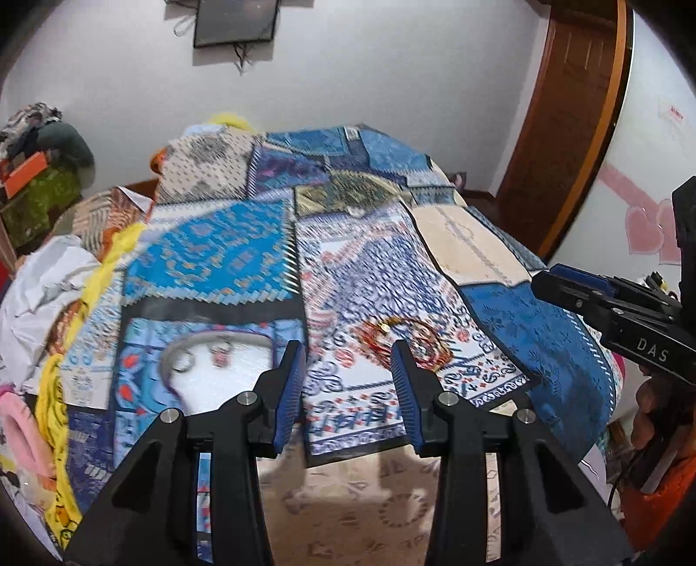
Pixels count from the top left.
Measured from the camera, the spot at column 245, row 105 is 111 cm away.
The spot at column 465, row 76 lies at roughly 126 cm from the camera.
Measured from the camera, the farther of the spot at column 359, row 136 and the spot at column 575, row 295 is the spot at column 359, row 136.
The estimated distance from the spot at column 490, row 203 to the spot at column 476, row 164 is 41 cm.
